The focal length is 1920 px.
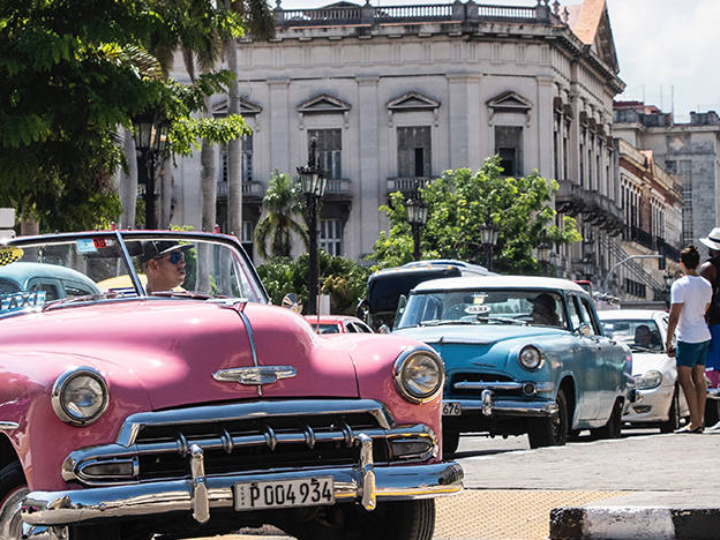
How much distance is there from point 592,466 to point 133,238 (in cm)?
572

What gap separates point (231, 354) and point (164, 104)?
21.9 meters

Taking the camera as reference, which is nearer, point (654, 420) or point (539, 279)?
point (539, 279)

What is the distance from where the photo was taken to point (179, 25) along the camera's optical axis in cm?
3008

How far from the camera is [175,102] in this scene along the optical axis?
30.5 m

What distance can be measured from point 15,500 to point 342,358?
1484 millimetres

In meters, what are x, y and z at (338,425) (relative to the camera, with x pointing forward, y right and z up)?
(8.00, -0.09, -0.64)

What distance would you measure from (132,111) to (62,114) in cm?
105

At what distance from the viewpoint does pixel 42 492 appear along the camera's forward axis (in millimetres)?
7566

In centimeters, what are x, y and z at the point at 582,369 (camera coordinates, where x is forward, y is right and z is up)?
(1854, 214, -96)

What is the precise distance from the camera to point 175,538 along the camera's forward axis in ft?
26.6

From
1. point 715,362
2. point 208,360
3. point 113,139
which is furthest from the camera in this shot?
point 113,139

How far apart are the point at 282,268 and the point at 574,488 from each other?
64694 millimetres

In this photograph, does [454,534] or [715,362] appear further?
[715,362]

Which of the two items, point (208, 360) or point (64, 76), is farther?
point (64, 76)

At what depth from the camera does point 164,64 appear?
1627 inches

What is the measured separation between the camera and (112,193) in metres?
33.3

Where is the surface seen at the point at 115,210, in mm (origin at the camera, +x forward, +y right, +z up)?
(32296, -4105, 1000)

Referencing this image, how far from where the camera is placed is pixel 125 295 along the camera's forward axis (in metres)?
8.83

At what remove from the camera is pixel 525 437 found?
22.3m

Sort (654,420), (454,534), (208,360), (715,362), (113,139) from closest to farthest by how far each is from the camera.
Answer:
(208,360), (454,534), (715,362), (654,420), (113,139)

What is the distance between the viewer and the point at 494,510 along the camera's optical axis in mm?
11610

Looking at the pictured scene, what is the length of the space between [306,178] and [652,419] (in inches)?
640
